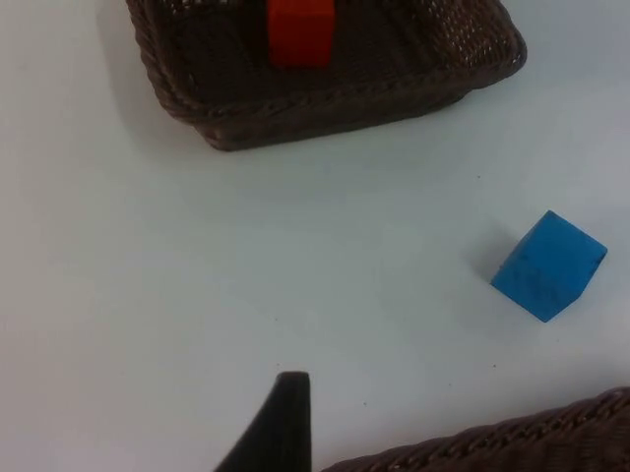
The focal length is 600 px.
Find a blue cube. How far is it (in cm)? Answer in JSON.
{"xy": [547, 265], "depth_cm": 41.2}
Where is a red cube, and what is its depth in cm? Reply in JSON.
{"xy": [300, 32], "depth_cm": 47.8}
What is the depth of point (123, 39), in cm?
52.5
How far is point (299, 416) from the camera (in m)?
0.10
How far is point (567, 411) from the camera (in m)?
0.35
